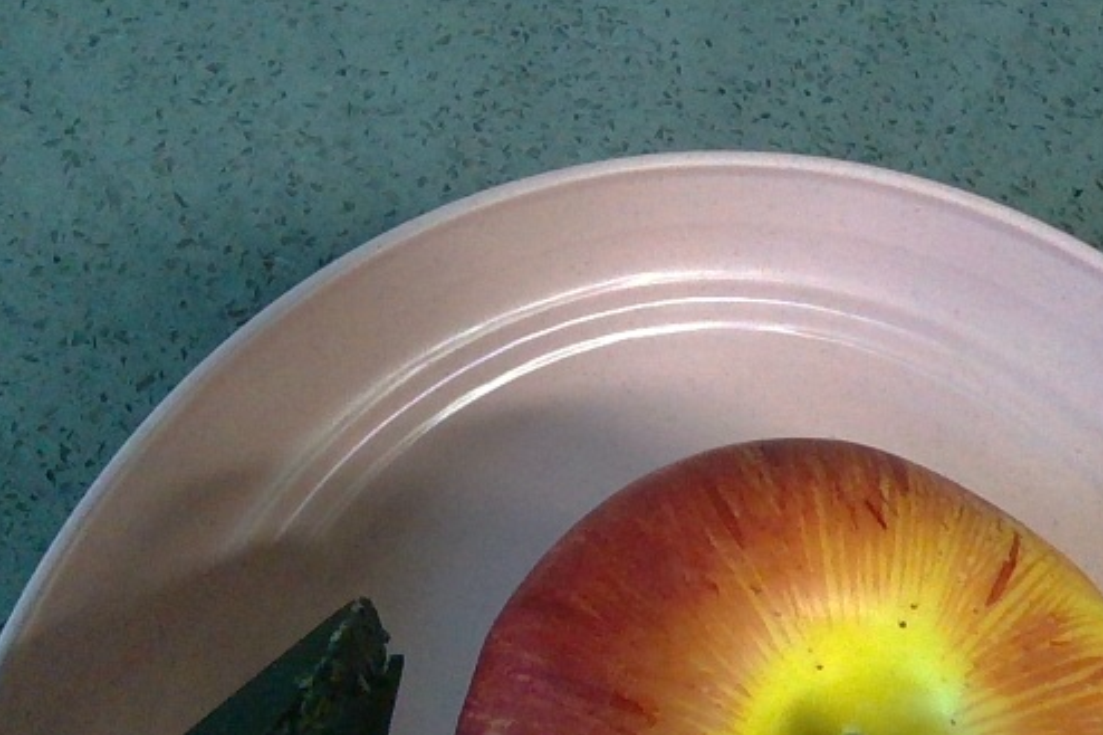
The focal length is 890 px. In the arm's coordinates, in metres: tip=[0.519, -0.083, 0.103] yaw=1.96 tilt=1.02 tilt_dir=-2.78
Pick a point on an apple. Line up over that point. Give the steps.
Apple: pixel (800, 700)
Going straight down, the gripper lands at: (741, 611)
Offset right in the image ~ 0.001 m
Offset up in the image ~ -0.014 m
Image right, in the arm's axes = (cos(yaw), sin(yaw)) = (cos(1.96), sin(1.96)) = (-0.379, 0.925)
Image up, in the arm's axes = (-sin(yaw), cos(yaw)) = (-0.925, -0.379)
Move = offset right * image right + offset up * image up = 0.001 * (-0.379, 0.925) + (-0.014) * (-0.925, -0.379) = (0.013, 0.006) m
Goal = tip + move = (0.519, -0.083) + (0.013, 0.006) = (0.532, -0.077) m
Length of the move = sqrt(0.013**2 + 0.006**2) = 0.014 m
Lined up before moving (within 0.02 m)? 0.014 < 0.02, so yes
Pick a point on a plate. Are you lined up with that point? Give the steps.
Plate: pixel (570, 331)
Going straight down, the gripper lands at: (741, 611)
Offset right in the image ~ -0.023 m
Offset up in the image ~ 0.054 m
Image right, in the arm's axes = (cos(yaw), sin(yaw)) = (cos(1.96), sin(1.96)) = (-0.379, 0.925)
Image up, in the arm's axes = (-sin(yaw), cos(yaw)) = (-0.925, -0.379)
Move = offset right * image right + offset up * image up = -0.023 * (-0.379, 0.925) + 0.054 * (-0.925, -0.379) = (-0.041, -0.042) m
Goal = tip + move = (0.519, -0.083) + (-0.041, -0.042) = (0.478, -0.125) m
Length of the move = sqrt((-0.041)**2 + (-0.042)**2) = 0.059 m
Lined up (within 0.02 m)? 0.059 >= 0.02, so no
